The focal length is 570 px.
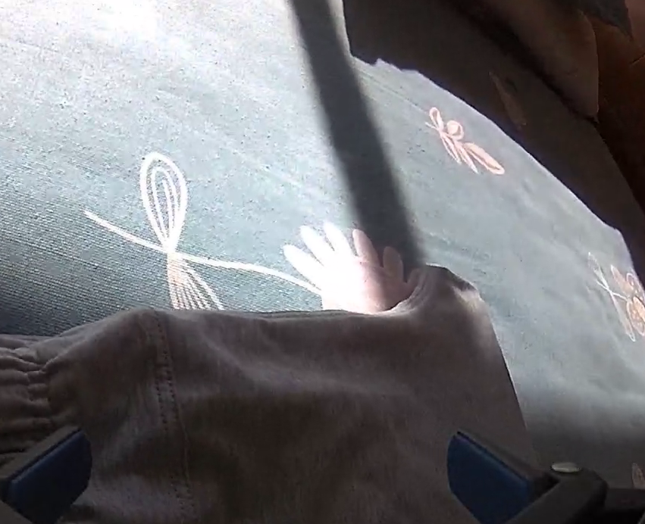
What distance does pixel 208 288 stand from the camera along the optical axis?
27.1 cm

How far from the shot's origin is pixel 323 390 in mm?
232

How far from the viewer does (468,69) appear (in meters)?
0.762

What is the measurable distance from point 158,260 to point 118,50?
0.509 feet

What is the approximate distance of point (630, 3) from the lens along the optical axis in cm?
127.2

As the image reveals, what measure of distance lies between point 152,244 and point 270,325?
2.77 inches

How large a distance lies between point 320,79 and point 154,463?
14.63 inches

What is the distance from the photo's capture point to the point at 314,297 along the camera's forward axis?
0.318 meters

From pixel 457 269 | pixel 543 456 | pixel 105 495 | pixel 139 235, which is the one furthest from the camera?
pixel 457 269

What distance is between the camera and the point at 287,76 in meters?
0.434

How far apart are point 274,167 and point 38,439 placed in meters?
0.245

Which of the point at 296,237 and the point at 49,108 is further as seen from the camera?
the point at 296,237

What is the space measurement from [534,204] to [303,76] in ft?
1.081

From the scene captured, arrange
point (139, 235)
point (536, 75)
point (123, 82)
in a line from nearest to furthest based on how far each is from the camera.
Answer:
point (139, 235), point (123, 82), point (536, 75)

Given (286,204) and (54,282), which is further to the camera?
(286,204)

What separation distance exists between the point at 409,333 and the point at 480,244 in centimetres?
20.4

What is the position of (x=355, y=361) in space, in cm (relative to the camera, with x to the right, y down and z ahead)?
(1.6, 4.8, 27.1)

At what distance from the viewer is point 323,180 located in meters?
0.384

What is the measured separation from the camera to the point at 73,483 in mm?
118

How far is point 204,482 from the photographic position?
7.18 inches

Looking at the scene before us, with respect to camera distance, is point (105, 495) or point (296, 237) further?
point (296, 237)

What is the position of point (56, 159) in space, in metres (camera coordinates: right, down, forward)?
(-0.128, -0.052, 0.251)

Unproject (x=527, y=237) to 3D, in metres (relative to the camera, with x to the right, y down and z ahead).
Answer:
(0.213, -0.028, 0.562)
